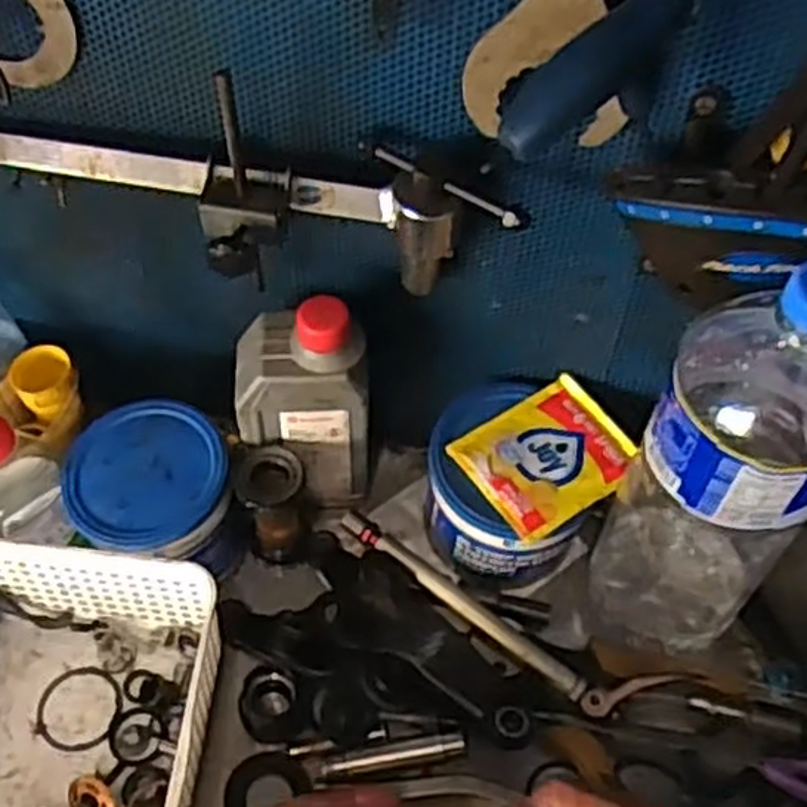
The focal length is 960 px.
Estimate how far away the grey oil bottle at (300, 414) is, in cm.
60.7
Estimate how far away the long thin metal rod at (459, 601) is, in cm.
60.5
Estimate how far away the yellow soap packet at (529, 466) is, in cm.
58.2
